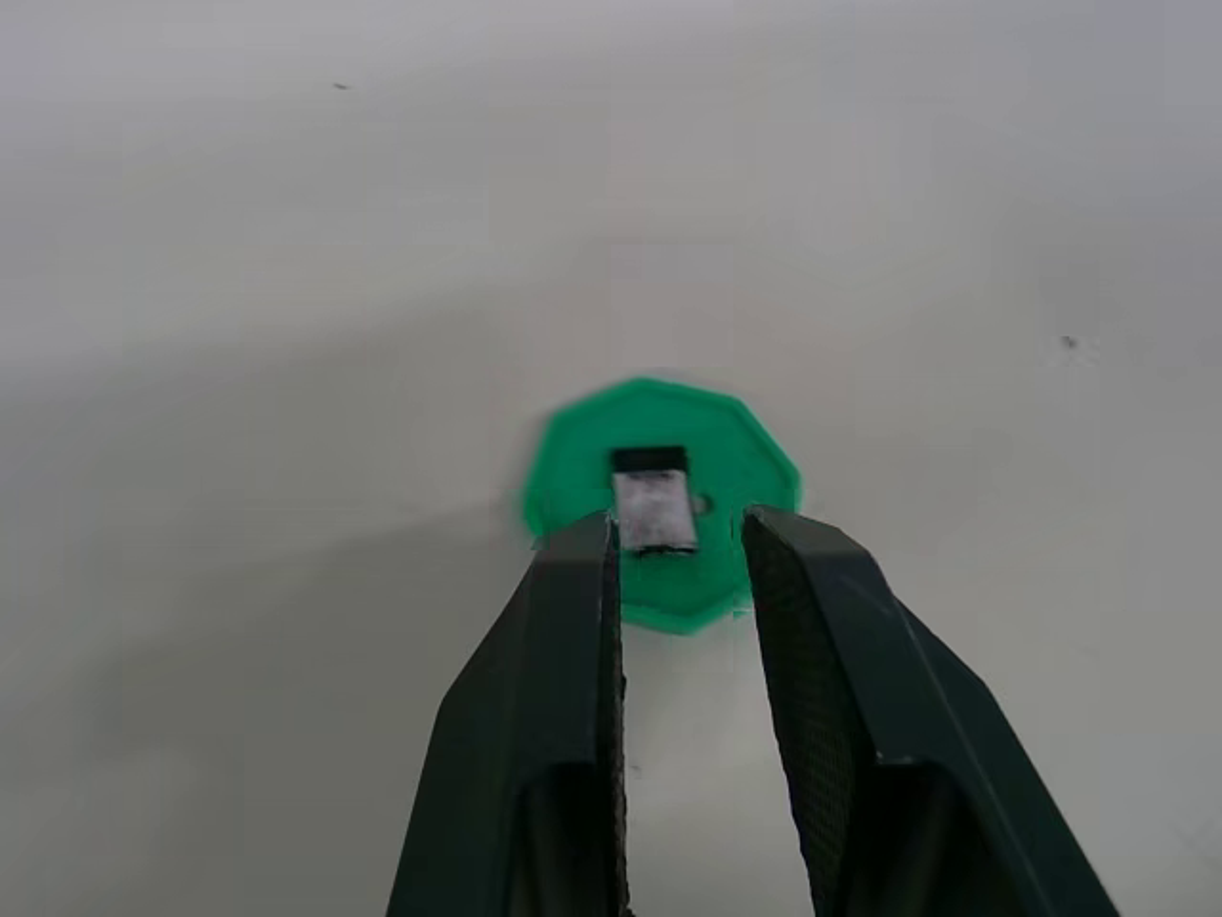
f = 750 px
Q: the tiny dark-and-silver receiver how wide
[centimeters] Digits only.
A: 1.3
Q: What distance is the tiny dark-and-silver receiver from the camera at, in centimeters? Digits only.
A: 12.7
